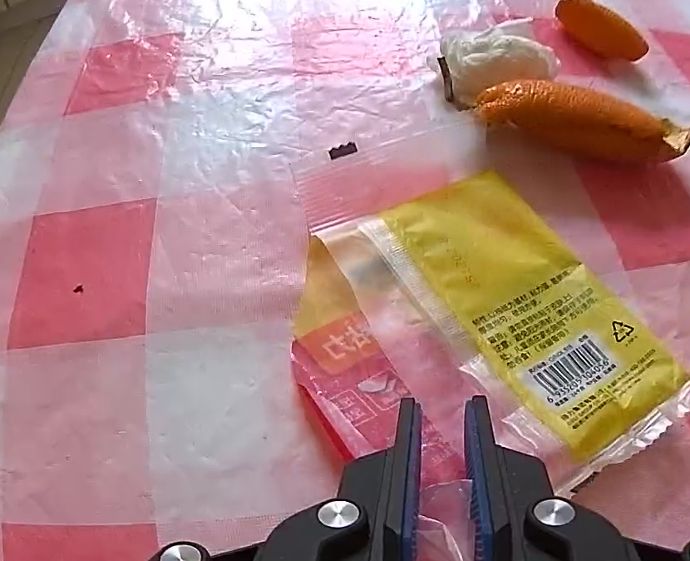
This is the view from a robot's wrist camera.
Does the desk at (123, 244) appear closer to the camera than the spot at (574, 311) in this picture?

nope

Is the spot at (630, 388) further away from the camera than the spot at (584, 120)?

nope

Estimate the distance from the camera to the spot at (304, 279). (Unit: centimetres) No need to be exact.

16

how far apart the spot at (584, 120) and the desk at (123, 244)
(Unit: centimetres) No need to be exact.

17

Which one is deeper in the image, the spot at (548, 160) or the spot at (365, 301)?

spot at (548, 160)

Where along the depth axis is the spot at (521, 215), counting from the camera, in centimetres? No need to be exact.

17

